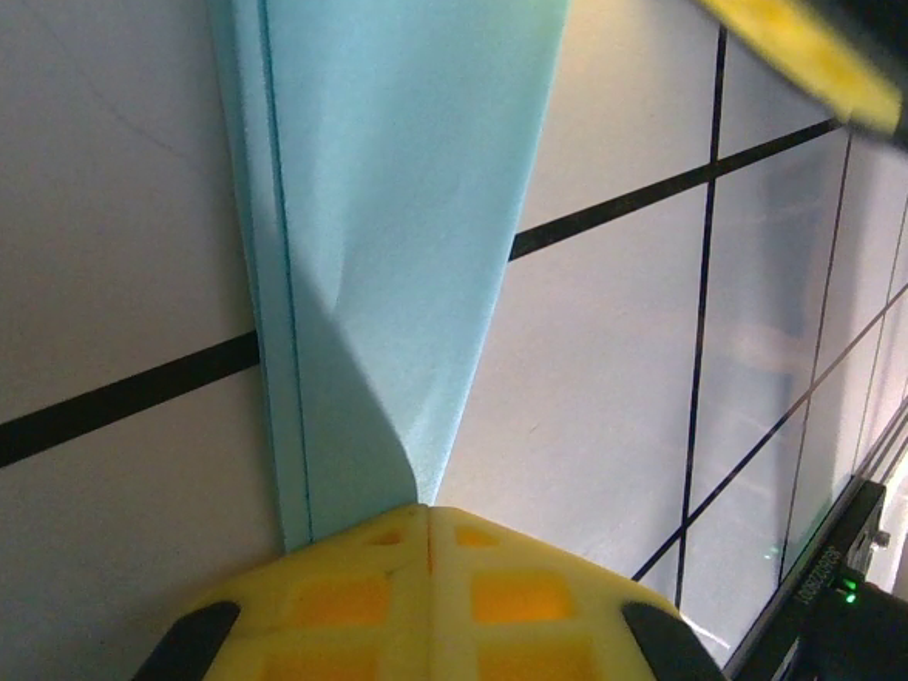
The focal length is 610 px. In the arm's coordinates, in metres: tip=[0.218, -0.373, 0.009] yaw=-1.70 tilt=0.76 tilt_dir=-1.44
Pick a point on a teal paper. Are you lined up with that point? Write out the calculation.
Teal paper: at (385, 67)
Going straight down, the gripper lands at: (412, 531)
Gap right in the image ≈ -0.006 m
Gap up in the image ≈ 0.067 m
Image right, in the arm's axes = (cos(yaw), sin(yaw)) = (cos(-1.70), sin(-1.70)) = (-0.129, -0.992)
Image up, in the arm's axes = (-sin(yaw), cos(yaw)) = (0.992, -0.129)
Move = gap right × image right + gap up × image up = -0.006 × (-0.129, -0.992) + 0.067 × (0.992, -0.129) = (0.067, -0.003) m
Goal = tip + move = (0.218, -0.373) + (0.067, -0.003) = (0.285, -0.376) m
Length of the move = √(0.067² + (-0.003)²) = 0.067 m
Lined up (within 0.02 m)? 0.067 ≥ 0.02, so no
